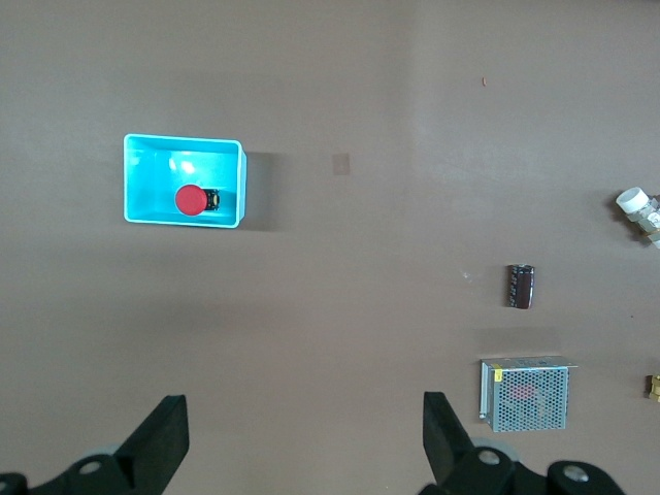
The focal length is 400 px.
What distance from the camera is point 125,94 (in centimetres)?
54.9

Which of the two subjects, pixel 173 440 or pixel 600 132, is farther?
pixel 600 132

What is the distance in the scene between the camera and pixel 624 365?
61.9 cm

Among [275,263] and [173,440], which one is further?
[275,263]

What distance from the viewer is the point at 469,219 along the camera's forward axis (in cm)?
58.4

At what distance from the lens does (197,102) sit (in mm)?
553

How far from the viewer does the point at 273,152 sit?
56.4 centimetres

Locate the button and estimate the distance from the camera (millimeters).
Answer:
(190, 199), 490 millimeters

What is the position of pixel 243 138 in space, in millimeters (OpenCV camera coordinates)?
(-126, -159, 561)

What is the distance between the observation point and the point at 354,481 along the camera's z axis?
634mm

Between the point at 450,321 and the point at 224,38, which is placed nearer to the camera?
the point at 224,38

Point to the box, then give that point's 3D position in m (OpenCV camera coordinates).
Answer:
[144, 170], at (-0.254, -0.110, 0.536)

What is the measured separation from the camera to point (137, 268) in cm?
58.0

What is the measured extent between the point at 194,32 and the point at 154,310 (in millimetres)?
397

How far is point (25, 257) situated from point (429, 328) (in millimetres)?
602

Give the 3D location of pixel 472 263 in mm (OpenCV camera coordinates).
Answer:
(207, 17, 592)

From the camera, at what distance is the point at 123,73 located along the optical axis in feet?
1.79

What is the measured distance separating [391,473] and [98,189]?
61.9cm

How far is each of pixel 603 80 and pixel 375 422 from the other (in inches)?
23.71
